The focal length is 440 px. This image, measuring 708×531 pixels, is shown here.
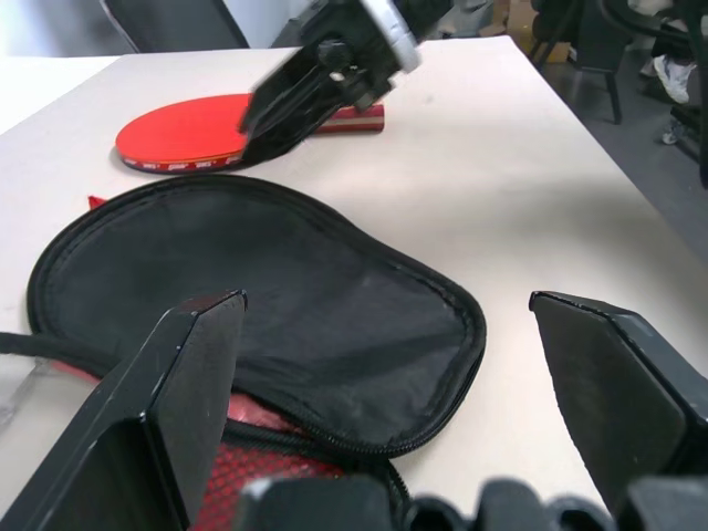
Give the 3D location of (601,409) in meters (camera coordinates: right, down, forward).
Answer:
(0.043, 0.025, 0.076)

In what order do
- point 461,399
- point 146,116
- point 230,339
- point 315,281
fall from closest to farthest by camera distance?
point 230,339
point 461,399
point 315,281
point 146,116

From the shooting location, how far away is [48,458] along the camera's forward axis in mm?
55

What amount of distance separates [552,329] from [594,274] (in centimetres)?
20.3

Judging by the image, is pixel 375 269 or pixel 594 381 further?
pixel 375 269

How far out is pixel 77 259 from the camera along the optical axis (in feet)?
0.91

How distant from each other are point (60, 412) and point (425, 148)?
342 mm

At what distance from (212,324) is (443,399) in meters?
0.14

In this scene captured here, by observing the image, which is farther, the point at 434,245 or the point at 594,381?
the point at 434,245

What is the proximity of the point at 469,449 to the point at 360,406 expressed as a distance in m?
0.05

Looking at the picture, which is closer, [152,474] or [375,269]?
[152,474]

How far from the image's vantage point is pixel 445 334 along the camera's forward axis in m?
0.23

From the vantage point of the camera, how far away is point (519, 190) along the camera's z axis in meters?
0.34

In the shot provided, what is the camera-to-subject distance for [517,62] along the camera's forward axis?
1.919ft

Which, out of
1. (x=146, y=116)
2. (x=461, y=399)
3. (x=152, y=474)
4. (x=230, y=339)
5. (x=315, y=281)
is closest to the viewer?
(x=152, y=474)

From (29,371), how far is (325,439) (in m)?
0.16

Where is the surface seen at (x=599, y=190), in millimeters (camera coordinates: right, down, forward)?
(192, -59, 339)

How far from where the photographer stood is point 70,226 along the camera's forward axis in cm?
29.7

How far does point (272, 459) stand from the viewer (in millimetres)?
170

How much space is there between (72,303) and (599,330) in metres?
0.27

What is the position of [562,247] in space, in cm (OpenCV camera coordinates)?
(13.9, -1.2, 28.9)

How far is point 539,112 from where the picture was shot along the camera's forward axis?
1.516 ft

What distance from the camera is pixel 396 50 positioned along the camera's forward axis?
0.753 ft
